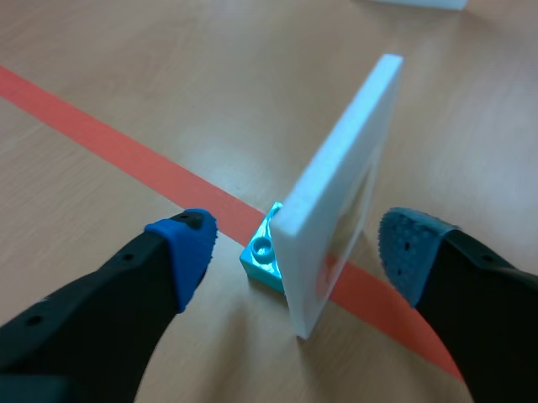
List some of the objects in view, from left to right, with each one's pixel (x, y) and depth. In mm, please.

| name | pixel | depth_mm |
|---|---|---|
| shiny teal block | [258, 259] | 128 |
| white plastic object | [316, 229] | 72 |

